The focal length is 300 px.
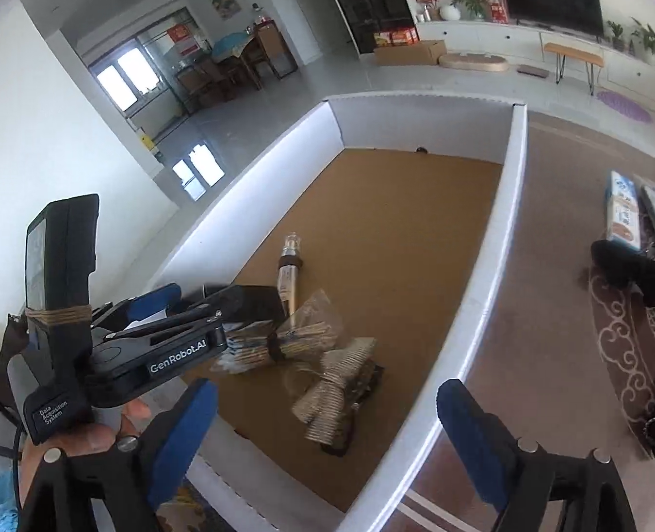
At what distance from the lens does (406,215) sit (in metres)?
0.335

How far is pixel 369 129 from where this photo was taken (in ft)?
1.381

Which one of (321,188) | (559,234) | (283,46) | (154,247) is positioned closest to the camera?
(559,234)

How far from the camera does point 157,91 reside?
3.783m

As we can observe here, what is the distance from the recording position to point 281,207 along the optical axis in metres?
0.409

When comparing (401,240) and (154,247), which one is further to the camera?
(154,247)

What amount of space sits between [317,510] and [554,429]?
0.197 meters

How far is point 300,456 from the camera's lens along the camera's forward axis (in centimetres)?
21.1

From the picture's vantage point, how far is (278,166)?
385 millimetres

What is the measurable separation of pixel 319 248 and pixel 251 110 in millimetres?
3261

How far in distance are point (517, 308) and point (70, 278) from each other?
0.312m

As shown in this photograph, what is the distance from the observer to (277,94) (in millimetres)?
3017

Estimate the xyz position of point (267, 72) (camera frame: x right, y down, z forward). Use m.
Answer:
(-0.846, -2.841, 3.638)

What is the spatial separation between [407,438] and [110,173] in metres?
2.167

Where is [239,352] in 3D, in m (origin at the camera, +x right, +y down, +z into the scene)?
(-0.085, 0.082, 0.271)

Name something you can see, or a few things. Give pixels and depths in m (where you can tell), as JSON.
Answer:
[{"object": "blue-and-white packet", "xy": [621, 209]}, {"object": "tube", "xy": [288, 272], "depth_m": 0.325}, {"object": "box", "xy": [509, 209], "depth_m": 0.179}]

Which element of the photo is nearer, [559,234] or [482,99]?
[559,234]

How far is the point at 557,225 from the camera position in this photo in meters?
0.259
